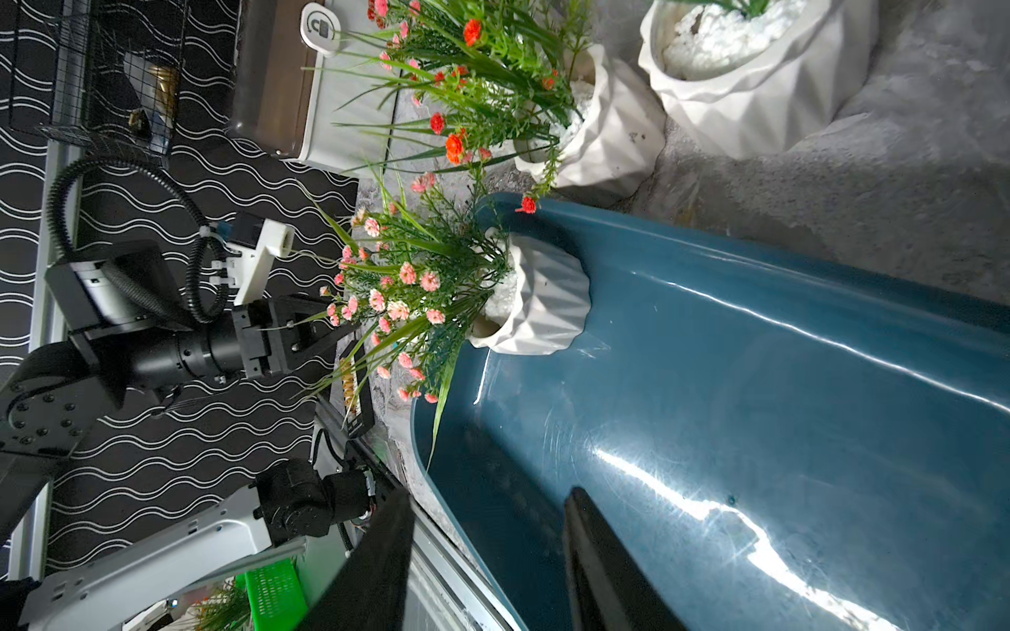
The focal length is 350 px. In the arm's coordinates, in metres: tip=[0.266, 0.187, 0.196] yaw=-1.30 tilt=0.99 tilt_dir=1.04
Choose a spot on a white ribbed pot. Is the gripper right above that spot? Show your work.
White ribbed pot: pixel (545, 323)
Going straight down, the gripper lands at: (708, 437)
Offset right in the picture ≈ -0.086 m
Offset up in the picture ≈ 0.071 m
Picture right, in the arm's axes = (cos(yaw), sin(yaw)) = (cos(-1.30), sin(-1.30)) = (0.267, -0.964)
Picture up, in the arm's axes = (-sin(yaw), cos(yaw)) = (0.964, 0.267)
Move = offset right × picture right + offset up × picture up = -0.086 × (0.267, -0.964) + 0.071 × (0.964, 0.267) = (0.045, 0.102) m
Target = tip + move = (0.266, 0.187) + (0.045, 0.102) = (0.311, 0.289) m
Distance to move = √(0.045² + 0.102²) = 0.111 m
Lined up (within 0.02 m)? 0.111 ≥ 0.02, so no
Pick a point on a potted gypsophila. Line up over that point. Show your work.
Potted gypsophila: pixel (510, 77)
Going straight down, the gripper lands at: (708, 437)
Offset right in the picture ≈ -0.037 m
Offset up in the picture ≈ 0.177 m
Picture right, in the arm's axes = (cos(yaw), sin(yaw)) = (cos(-1.30), sin(-1.30)) = (0.267, -0.964)
Picture up, in the arm's axes = (-sin(yaw), cos(yaw)) = (0.964, 0.267)
Move = offset right × picture right + offset up × picture up = -0.037 × (0.267, -0.964) + 0.177 × (0.964, 0.267) = (0.161, 0.083) m
Target = tip + move = (0.266, 0.187) + (0.161, 0.083) = (0.427, 0.270) m
Distance to move = √(0.161² + 0.083²) = 0.181 m
Lined up before moving (within 0.02 m)? 0.181 ≥ 0.02, so no
